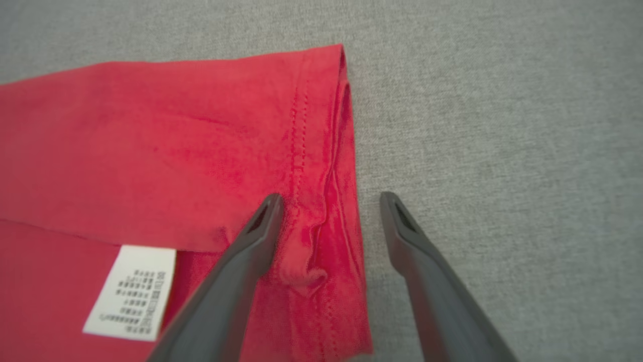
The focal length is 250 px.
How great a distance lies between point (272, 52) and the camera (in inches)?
5.05

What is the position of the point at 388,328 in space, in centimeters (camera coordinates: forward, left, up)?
(9.2, -2.5, -5.6)

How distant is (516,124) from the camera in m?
0.104

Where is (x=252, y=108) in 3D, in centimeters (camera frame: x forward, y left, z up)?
(11.3, 3.1, 3.3)

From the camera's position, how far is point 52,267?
106 mm

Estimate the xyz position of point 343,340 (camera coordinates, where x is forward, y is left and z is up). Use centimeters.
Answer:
(8.8, -0.8, -5.8)

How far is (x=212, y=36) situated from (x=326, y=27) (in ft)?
0.212

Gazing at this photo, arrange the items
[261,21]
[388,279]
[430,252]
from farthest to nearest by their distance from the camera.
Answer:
[261,21]
[388,279]
[430,252]

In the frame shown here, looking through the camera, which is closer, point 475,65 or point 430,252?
point 430,252

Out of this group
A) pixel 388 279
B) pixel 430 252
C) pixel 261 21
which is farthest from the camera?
pixel 261 21

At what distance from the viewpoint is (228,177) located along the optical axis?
0.357 ft

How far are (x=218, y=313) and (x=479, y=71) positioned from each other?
0.461 ft

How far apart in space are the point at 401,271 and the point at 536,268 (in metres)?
0.056

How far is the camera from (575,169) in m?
0.097

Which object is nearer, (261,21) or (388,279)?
(388,279)

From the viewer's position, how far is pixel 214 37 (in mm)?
136

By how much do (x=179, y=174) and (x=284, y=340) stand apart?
3.25 inches

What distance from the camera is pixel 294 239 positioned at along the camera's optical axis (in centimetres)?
9.4

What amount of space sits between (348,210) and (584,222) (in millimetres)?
92

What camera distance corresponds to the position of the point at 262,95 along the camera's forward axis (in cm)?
11.3

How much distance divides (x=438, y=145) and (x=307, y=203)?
0.200 feet

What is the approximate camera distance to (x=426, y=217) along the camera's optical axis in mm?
98

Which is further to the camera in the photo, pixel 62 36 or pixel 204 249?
pixel 62 36
